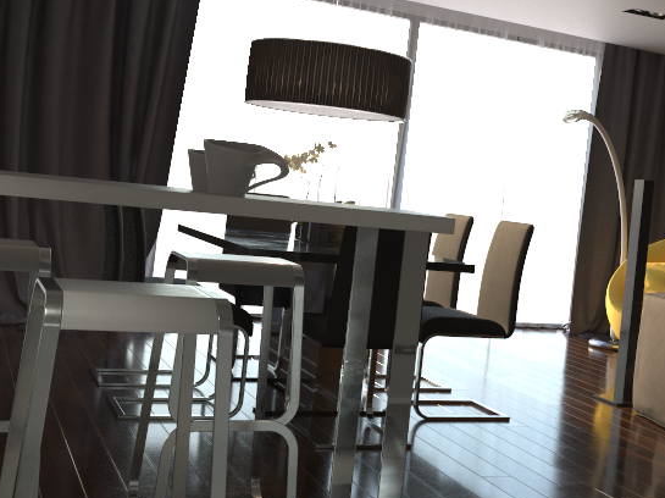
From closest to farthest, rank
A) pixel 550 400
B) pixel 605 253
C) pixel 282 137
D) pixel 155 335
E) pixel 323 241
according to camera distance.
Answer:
1. pixel 155 335
2. pixel 323 241
3. pixel 550 400
4. pixel 282 137
5. pixel 605 253

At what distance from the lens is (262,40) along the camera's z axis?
517cm

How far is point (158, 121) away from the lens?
7.72 metres

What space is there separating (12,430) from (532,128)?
714 centimetres

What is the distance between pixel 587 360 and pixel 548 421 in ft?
7.83

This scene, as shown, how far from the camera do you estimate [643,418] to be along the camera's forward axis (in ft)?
18.3

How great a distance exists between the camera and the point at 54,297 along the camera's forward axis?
211 centimetres

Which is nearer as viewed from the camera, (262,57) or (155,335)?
(155,335)

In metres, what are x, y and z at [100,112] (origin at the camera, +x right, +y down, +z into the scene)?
(-1.53, -0.92, 7.47)

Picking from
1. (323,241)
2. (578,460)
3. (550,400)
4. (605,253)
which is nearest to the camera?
(578,460)

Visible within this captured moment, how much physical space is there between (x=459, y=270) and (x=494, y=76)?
4.35 meters

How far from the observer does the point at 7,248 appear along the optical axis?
3.06 m

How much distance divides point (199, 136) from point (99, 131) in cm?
74

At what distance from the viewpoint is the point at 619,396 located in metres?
5.99

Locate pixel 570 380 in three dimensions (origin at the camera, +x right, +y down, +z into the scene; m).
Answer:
(1.48, 0.82, 6.63)

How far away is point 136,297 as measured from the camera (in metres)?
2.16

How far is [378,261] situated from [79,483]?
139 cm

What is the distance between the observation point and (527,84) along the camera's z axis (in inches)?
357

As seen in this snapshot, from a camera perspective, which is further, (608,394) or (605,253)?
(605,253)

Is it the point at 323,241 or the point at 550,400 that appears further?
the point at 550,400

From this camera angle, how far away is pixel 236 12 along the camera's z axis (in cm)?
799

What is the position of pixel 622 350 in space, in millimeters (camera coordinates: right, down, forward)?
(1638, 586, 5979)

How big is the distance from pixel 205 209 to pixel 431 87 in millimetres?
6394
